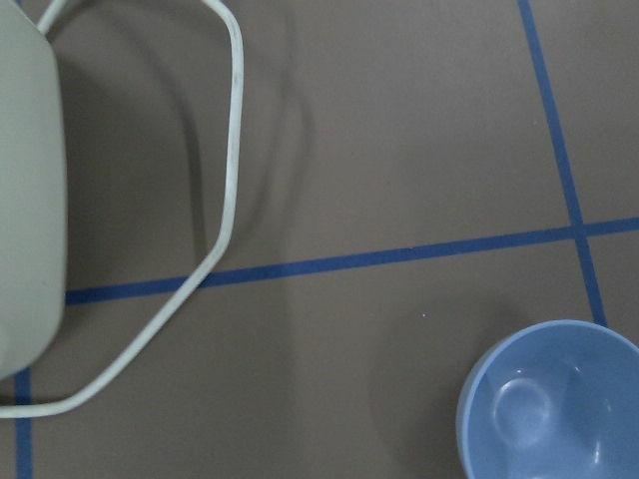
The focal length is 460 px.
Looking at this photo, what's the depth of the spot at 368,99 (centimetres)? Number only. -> 35.6
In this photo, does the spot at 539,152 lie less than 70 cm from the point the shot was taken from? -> Yes.
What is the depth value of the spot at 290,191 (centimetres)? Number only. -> 33.8
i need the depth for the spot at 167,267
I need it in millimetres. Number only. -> 319
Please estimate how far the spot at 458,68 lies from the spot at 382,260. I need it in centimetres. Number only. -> 16.7
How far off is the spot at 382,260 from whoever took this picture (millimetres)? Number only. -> 335
